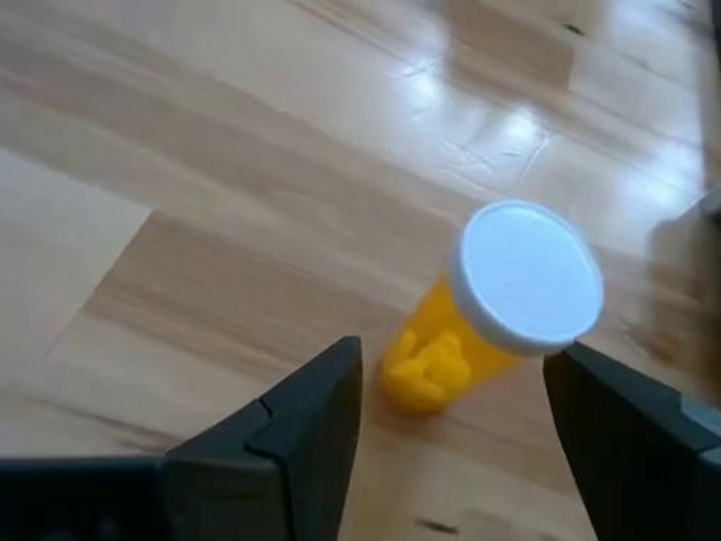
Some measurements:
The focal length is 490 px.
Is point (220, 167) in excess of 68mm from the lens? yes
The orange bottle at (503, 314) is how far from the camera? I'd estimate 73mm.
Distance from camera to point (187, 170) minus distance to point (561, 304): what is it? Around 69mm deeper.
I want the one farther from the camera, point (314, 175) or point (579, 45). point (579, 45)
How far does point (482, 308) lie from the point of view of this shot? 73mm, roughly.
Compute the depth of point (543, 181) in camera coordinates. Approximately 177mm.
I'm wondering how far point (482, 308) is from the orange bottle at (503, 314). 3mm or so.
